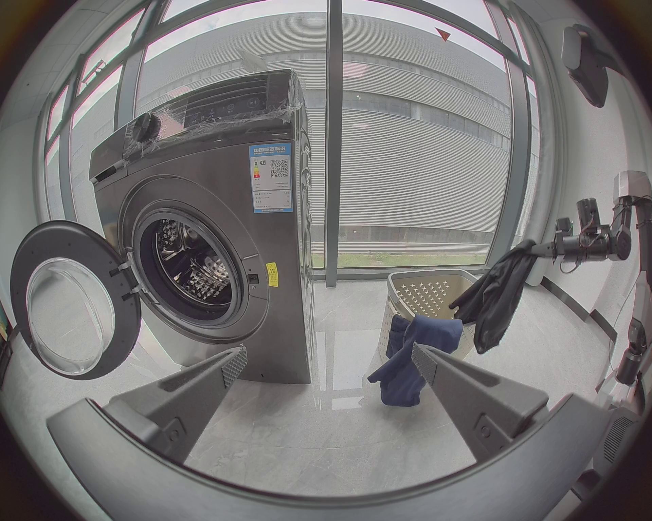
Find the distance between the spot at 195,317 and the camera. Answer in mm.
The camera is separated from the spot at 195,317 by 412 mm.
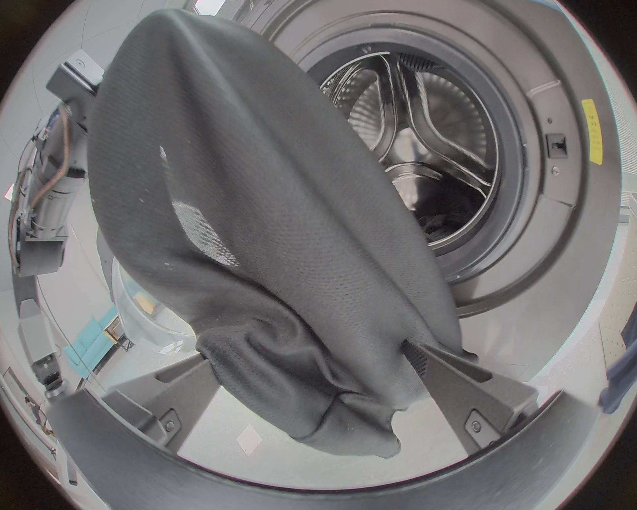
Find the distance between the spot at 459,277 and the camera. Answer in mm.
The camera is separated from the spot at 459,277 by 175 mm.
